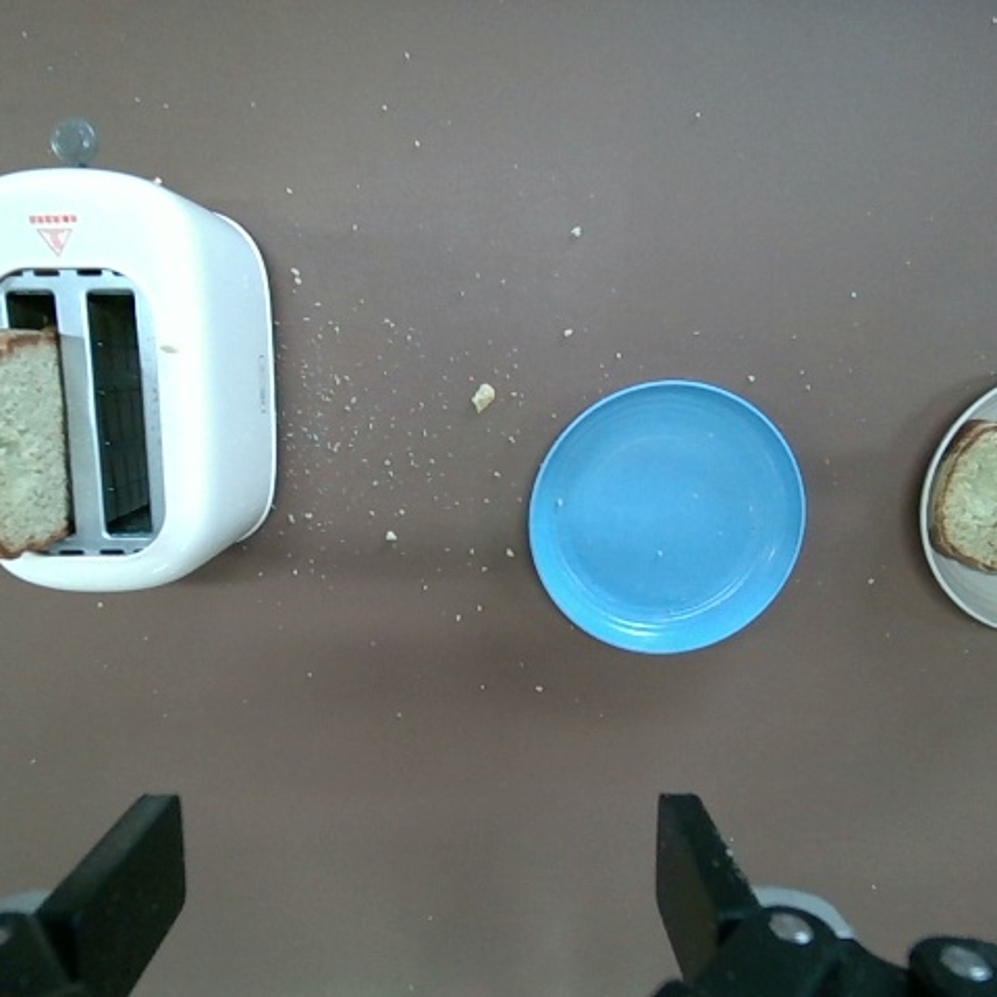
**What's the blue plate at x=667, y=497's width?**
8 inches

**How far into the scene is the toaster at x=150, y=285, counting from the camera?**
16 inches

